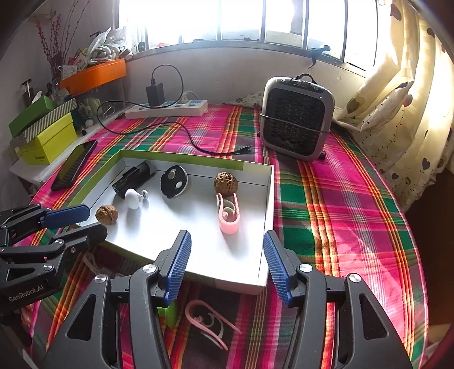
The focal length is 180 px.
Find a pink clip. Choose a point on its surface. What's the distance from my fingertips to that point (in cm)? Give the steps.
Where the fingertips would meet: pixel (227, 238), depth ≈ 12.9 cm
Pink clip: pixel (227, 209), depth ≈ 18.8 cm
Ahead = object depth − fingertip depth = 18.8 − 12.9 = 5.9 cm
Right of the fingertips ≈ 0.1 cm
Down from the fingertips ≈ -1.6 cm
Straight-line distance = √(ahead² + right² + down²) = √(5.9² + 0.1² + (-1.6)²) = 6.1 cm
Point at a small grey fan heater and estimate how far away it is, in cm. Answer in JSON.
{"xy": [297, 108], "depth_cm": 23.0}
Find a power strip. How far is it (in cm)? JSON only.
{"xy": [194, 108], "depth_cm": 41.5}
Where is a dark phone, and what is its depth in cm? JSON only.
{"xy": [88, 146], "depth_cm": 31.1}
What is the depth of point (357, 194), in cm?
22.7
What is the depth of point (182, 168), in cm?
21.8
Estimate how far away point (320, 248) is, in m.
0.17
